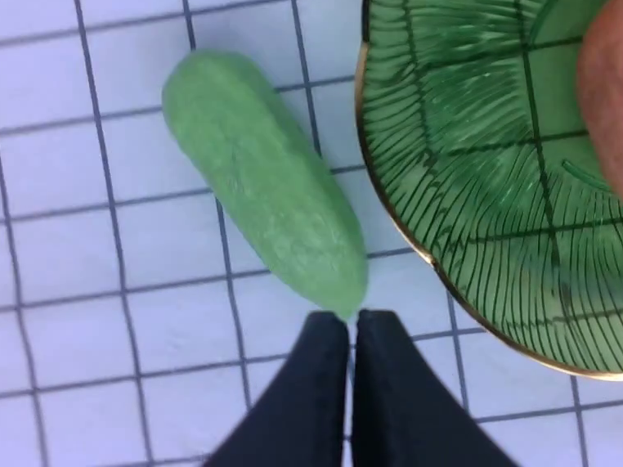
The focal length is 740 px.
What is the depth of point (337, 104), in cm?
32.5
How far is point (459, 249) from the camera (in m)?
0.306
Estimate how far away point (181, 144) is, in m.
0.292
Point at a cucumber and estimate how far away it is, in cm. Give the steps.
Position in the image: (238, 134)
Endpoints: (228, 215), (316, 153)
Apparent span = sqrt((316 - 228)**2 + (215 - 153)**2) = 108 px
Actual span ~ 4.3 cm
Depth = focal length * actual span / apparent span = 740 * 4.3 / 108 = 29.5 cm
